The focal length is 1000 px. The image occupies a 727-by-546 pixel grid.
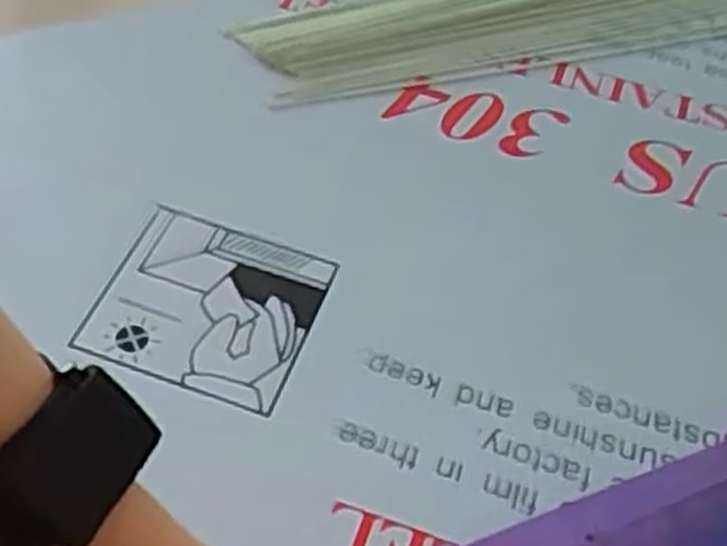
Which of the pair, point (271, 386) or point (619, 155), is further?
point (619, 155)

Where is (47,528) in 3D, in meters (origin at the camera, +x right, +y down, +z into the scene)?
(-0.060, 0.048, 0.187)

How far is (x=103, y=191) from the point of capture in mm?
543

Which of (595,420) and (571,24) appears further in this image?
(571,24)

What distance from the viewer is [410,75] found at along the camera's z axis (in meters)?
0.558

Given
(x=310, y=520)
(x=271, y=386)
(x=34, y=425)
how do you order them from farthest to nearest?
(x=271, y=386) → (x=310, y=520) → (x=34, y=425)

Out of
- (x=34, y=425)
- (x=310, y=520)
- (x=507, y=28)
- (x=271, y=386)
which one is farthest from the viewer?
(x=507, y=28)

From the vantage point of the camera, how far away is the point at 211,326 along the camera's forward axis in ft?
1.418

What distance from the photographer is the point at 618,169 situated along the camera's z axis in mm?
522

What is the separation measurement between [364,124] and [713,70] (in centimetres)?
21.5

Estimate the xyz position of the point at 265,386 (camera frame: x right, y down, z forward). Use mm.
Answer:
(-40, 47, 412)

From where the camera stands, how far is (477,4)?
60.5cm

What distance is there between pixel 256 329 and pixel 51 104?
19.9 cm

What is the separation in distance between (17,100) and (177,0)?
0.406ft

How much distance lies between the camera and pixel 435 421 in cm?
40.7

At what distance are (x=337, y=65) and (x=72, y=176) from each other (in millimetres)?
158

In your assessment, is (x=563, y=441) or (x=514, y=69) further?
(x=514, y=69)

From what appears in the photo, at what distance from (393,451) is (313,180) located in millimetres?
185

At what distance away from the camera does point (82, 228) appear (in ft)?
1.794

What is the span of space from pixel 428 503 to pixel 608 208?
0.650 feet

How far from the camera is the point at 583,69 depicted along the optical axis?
57.4cm

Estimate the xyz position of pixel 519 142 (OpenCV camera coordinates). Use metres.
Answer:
(0.082, -0.069, 0.527)

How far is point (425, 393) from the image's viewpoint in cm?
41.7
